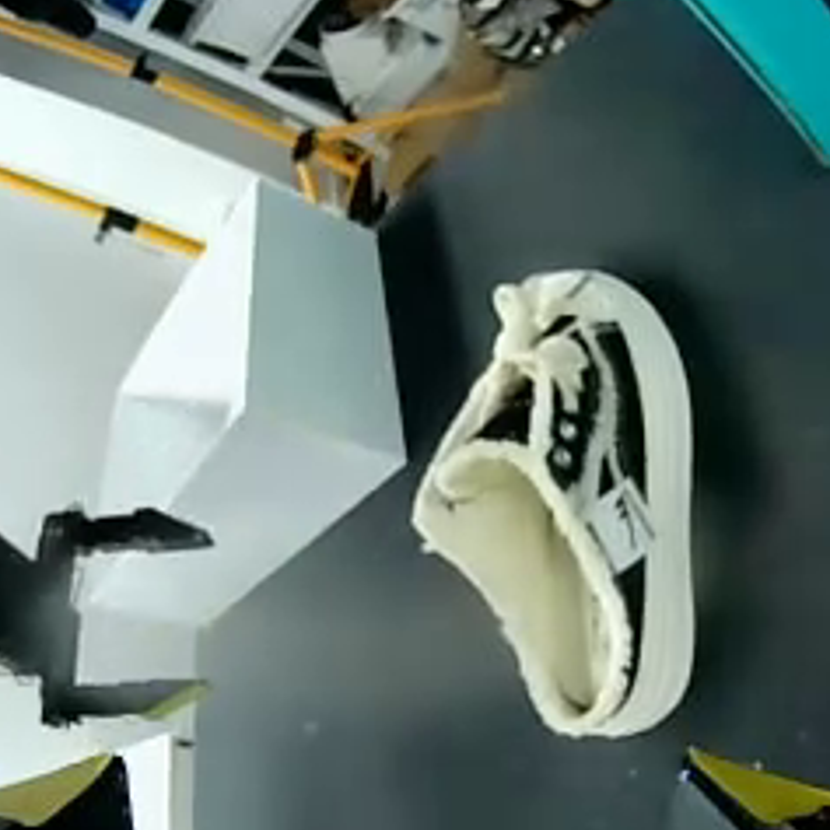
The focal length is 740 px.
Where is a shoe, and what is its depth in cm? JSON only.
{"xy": [572, 488], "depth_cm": 31.7}
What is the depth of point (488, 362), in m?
0.52
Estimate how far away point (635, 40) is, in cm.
46.7
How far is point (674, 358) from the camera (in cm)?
37.8
